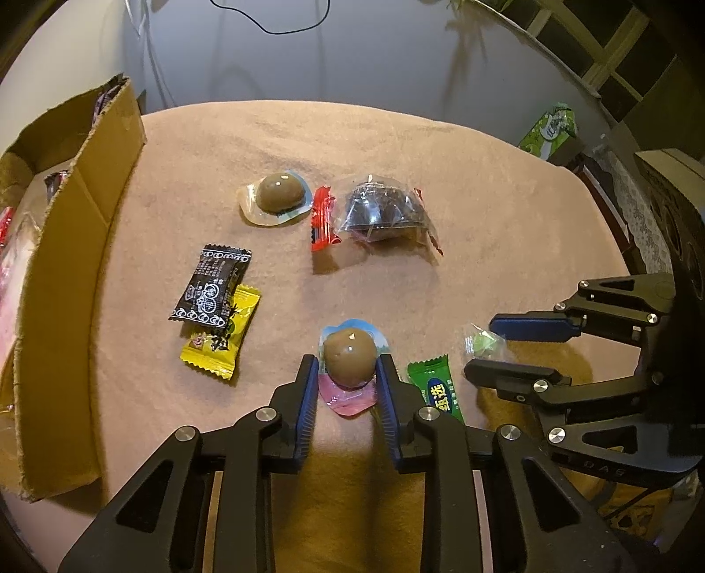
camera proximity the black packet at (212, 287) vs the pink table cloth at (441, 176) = the black packet
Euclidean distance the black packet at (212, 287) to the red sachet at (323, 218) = 6.5 cm
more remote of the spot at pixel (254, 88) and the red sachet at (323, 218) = the spot at pixel (254, 88)
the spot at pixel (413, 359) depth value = 13.8 cm
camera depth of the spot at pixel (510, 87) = 49.7 cm
